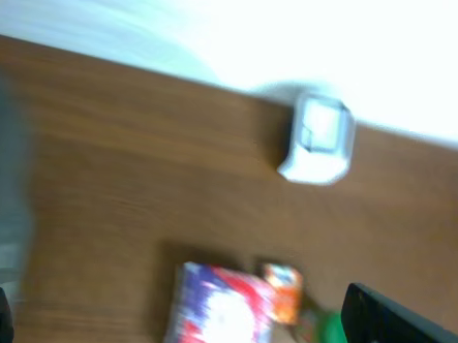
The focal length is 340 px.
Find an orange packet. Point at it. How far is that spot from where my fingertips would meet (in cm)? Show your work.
Where the fingertips would meet: pixel (176, 304), depth: about 9.5 cm
Orange packet: pixel (282, 276), depth: about 50.9 cm
Ahead = object depth - fingertip depth = 50.9 - 9.5 = 41.4 cm
Right of the fingertips: about 15.7 cm
Down from the fingertips: about 10.4 cm
Straight-line distance = sqrt(ahead^2 + right^2 + down^2) = sqrt(41.4^2 + 15.7^2 + 10.4^2) = 45.5 cm
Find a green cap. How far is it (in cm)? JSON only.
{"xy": [333, 339], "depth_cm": 42.7}
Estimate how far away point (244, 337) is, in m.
0.430
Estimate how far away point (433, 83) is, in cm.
50.2
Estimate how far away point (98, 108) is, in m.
0.533
